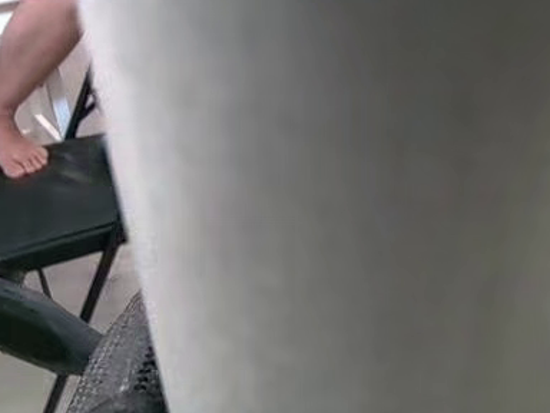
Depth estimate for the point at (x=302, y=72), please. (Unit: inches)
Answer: Around 1.8 in
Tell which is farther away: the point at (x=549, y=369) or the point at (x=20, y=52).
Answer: The point at (x=20, y=52)
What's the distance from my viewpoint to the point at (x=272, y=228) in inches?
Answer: Around 2.0 in
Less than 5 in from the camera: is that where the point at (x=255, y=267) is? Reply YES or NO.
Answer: YES
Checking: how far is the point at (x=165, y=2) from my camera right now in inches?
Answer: Around 1.7 in
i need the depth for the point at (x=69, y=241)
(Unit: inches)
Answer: Around 39.0 in
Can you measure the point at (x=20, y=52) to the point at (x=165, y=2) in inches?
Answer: Around 47.5 in
